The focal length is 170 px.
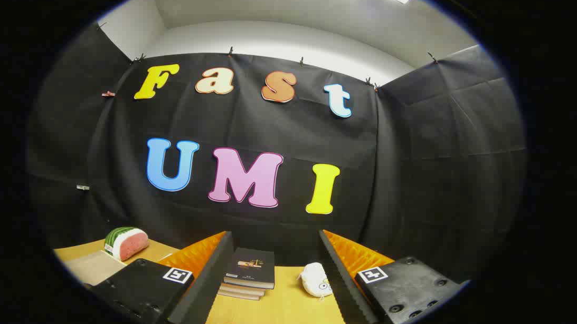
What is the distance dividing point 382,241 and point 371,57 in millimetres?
1904

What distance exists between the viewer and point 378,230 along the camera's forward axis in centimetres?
89.4

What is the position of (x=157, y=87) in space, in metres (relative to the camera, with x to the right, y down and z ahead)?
(-0.832, -0.558, 0.771)

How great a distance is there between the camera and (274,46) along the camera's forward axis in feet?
3.578

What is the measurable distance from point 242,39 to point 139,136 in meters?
1.161

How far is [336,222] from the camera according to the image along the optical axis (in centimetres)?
91.2

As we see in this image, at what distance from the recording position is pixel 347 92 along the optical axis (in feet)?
3.528

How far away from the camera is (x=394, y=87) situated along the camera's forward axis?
1.052m

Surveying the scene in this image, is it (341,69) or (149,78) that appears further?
(341,69)

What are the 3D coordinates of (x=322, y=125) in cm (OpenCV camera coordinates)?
(20.3, -24.5, 98.3)

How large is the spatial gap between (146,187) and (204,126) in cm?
51.4

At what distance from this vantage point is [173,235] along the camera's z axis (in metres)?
0.702

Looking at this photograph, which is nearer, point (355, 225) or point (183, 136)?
point (183, 136)

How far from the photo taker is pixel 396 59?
147.7 cm

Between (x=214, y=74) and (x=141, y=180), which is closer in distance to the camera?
(x=141, y=180)

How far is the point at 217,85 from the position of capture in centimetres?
86.3

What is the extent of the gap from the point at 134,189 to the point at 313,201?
3.357 ft
